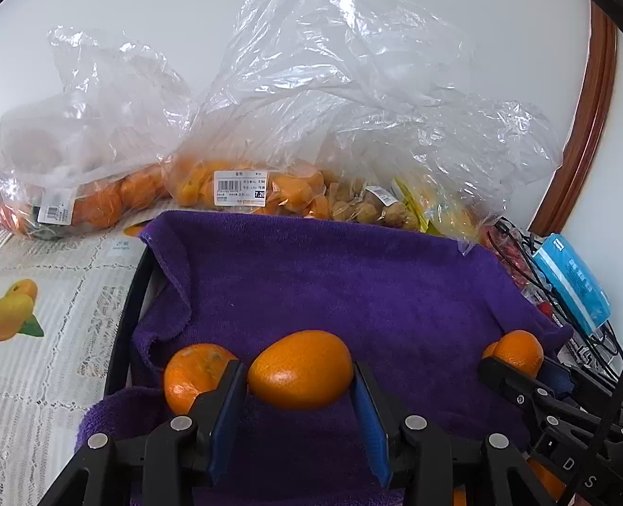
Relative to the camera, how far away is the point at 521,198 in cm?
50.0

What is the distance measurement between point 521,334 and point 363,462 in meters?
0.124

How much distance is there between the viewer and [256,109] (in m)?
0.210

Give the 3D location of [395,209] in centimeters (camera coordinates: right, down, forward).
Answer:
(9.3, -5.0, 31.2)

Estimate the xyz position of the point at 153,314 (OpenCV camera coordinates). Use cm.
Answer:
(-9.4, 3.4, 15.1)

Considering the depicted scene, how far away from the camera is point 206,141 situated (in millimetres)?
211

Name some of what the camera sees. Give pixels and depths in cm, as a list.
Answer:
- black-rimmed tray [133,306]: 14.0 cm
- purple towel [350,288]: 23.2 cm
- oval orange [301,367]: 9.3 cm

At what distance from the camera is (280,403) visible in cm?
9.3

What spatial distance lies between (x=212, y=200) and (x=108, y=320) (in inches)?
6.36

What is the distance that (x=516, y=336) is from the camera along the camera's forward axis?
0.143 meters

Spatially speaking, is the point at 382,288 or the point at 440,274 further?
the point at 440,274

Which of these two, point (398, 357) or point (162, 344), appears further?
point (398, 357)

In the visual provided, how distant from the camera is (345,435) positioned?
0.132m

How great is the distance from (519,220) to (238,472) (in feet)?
2.279

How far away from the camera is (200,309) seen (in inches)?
7.09

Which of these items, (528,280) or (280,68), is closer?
(280,68)

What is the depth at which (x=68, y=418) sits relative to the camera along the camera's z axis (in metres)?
0.097

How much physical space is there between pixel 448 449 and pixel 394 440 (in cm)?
1.5
